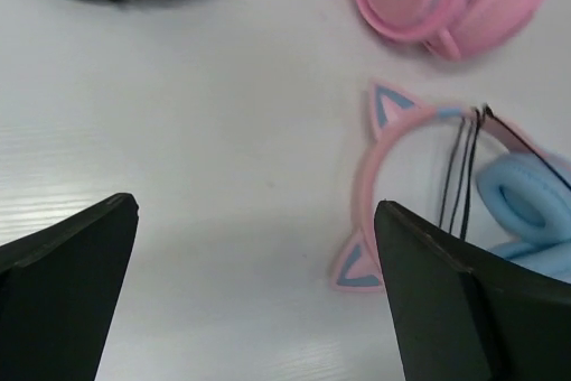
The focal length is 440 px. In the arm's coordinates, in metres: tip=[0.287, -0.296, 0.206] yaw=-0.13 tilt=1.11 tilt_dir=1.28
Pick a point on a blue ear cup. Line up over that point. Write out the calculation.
Blue ear cup: pixel (531, 203)
Spot straight below the gripper: (183, 229)
Gap right in the picture ≈ 0.269 m
Gap up in the picture ≈ 0.024 m
Picture right, in the arm's axes = (cos(yaw), sin(yaw)) = (cos(-0.13), sin(-0.13)) = (0.992, -0.130)
Picture up, in the arm's axes = (-sin(yaw), cos(yaw)) = (0.130, 0.992)
Move = gap right × picture right + gap up × picture up = 0.269 × (0.992, -0.130) + 0.024 × (0.130, 0.992) = (0.270, -0.011) m
Goal = tip + move = (0.287, -0.296) + (0.270, -0.011) = (0.557, -0.307) m
Length of the move = √(0.270² + (-0.011)²) = 0.270 m
Already lined up (within 0.02 m)? 0.270 ≥ 0.02, so no
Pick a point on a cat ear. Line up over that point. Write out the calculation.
Cat ear: pixel (391, 100)
Spot straight below the gripper: (183, 229)
Gap right in the picture ≈ 0.160 m
Gap up in the picture ≈ 0.107 m
Picture right, in the arm's axes = (cos(yaw), sin(yaw)) = (cos(-0.13), sin(-0.13)) = (0.992, -0.130)
Picture up, in the arm's axes = (-sin(yaw), cos(yaw)) = (0.130, 0.992)
Move = gap right × picture right + gap up × picture up = 0.160 × (0.992, -0.130) + 0.107 × (0.130, 0.992) = (0.173, 0.085) m
Goal = tip + move = (0.287, -0.296) + (0.173, 0.085) = (0.460, -0.211) m
Length of the move = √(0.173² + 0.085²) = 0.193 m
Already lined up (within 0.02 m)? 0.193 ≥ 0.02, so no
